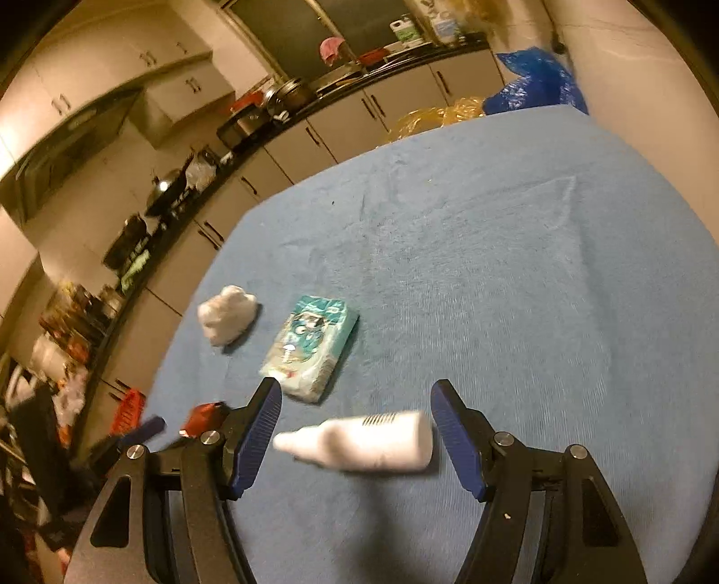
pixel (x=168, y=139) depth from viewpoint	130 cm
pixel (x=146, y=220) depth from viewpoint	116 cm
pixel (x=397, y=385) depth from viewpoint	16 cm
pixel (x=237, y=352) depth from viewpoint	27 cm
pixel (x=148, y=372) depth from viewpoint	78 cm
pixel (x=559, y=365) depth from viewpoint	12 cm
